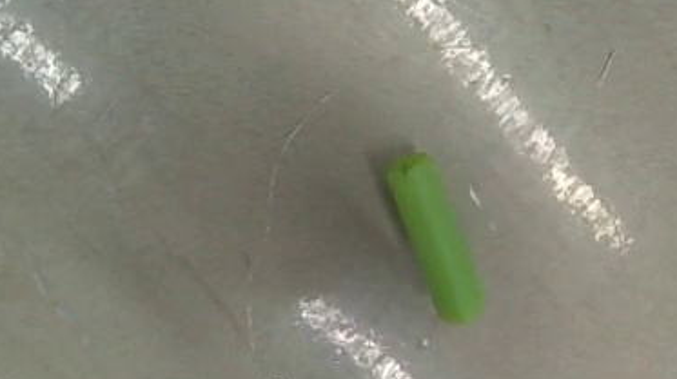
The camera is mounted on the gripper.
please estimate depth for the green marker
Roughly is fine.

16 cm.

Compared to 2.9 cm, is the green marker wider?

Nope.

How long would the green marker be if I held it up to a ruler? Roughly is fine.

4 cm.

